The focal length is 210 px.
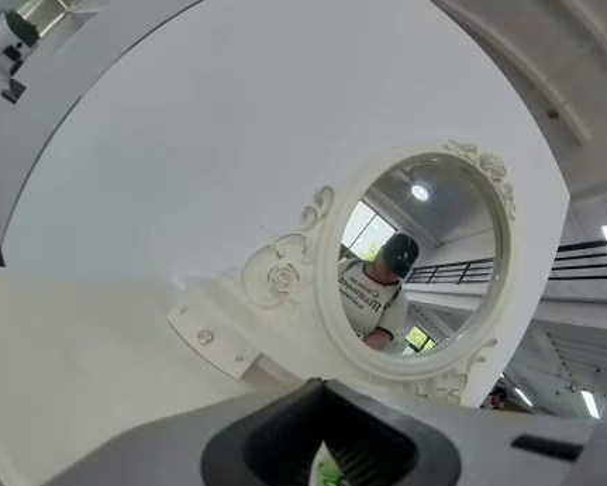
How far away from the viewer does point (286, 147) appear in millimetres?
510

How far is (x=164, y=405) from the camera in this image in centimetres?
17.7

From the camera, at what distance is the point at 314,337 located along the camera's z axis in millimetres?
424

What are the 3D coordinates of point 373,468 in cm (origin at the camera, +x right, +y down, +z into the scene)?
(2.6, 8.7, 5.2)

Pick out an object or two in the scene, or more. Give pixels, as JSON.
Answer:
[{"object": "tabletop", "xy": [55, 344]}]

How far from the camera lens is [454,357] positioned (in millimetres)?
401

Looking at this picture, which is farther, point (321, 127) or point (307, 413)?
point (321, 127)

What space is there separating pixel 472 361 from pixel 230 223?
701mm

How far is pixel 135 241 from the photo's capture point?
473mm

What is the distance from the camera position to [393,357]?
417 millimetres

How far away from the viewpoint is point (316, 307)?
0.43 m

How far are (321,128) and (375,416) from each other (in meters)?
0.58

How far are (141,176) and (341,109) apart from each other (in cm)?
55.9

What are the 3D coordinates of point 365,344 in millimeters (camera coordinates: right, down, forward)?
(133, 218, 414)

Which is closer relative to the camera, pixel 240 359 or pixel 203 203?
pixel 240 359

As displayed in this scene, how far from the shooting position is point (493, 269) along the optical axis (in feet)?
1.58

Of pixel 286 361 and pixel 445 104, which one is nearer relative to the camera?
pixel 286 361

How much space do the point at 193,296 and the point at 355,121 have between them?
0.55m
